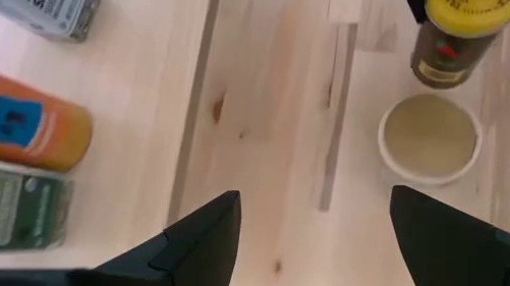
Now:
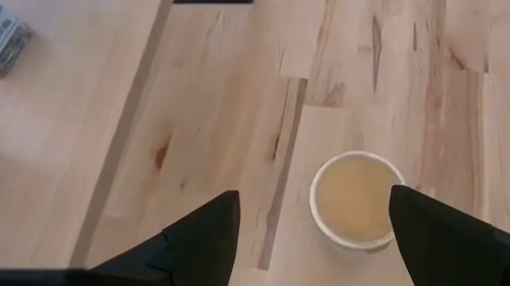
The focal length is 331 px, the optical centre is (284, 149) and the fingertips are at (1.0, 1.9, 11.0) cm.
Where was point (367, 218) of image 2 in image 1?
[437, 154]
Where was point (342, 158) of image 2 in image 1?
[410, 98]
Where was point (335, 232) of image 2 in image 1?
[405, 169]
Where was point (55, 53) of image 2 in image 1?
[124, 15]
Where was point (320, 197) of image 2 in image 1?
[389, 137]
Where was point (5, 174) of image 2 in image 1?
[101, 133]
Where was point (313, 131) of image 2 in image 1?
[365, 77]
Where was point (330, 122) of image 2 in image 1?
[383, 67]
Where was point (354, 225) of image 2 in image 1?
[425, 161]
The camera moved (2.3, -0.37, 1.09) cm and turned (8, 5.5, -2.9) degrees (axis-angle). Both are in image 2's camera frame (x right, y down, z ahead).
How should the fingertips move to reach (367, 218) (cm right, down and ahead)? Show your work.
Match in image 1: (437, 154)
Lens distortion: small
With the camera's turn undone = (437, 154) rotated by (-8, -5.5, 2.9) degrees = (400, 206)
Shift in x = 400 - 367 = 33 px
Pixels from centre = 400 - 284 = 116 px
Depth = (focal length * move right - pixels from centre * move ahead) / shift = (331 * 2.3 - 116 * 1.09) / 33 = (761.3 - 126.44) / 33 = 634.86 / 33 = 19.2 cm
Right of the camera = (x - centre x) * depth / focal length = (367 - 284) * 19.2 / 331 = 4.8 cm
Down from the camera = (y - centre y) * depth / focal length = (218 - 149) * 19.2 / 331 = 4.0 cm
Offset = (right, down, depth) - fingertips = (4.8, 4.0, 19.2) - (1.0, 1.9, 11.0) = (3.8, 2.1, 8.2) cm
Would closing now pinch that exact spot? no
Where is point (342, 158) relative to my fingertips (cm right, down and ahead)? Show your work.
Match in image 1: (410, 98)
Lens distortion: small
With the camera's turn undone = (410, 98) rotated by (-8, -5.5, 2.9) degrees = (375, 151)
Shift in x = 375 - 342 = 33 px
Pixels from centre = 375 - 284 = 91 px
Depth = (focal length * move right - pixels from centre * move ahead) / shift = (331 * 2.3 - 91 * 1.09) / 33 = (761.3 - 99.19) / 33 = 662.11 / 33 = 20.1 cm
Right of the camera = (x - centre x) * depth / focal length = (342 - 284) * 20.1 / 331 = 3.5 cm
Down from the camera = (y - centre y) * depth / focal length = (158 - 149) * 20.1 / 331 = 0.5 cm
Offset = (right, down, depth) - fingertips = (3.5, 0.5, 20.1) - (1.0, 1.9, 11.0) = (2.5, -1.4, 9.1) cm
Would closing now pinch that exact spot? no
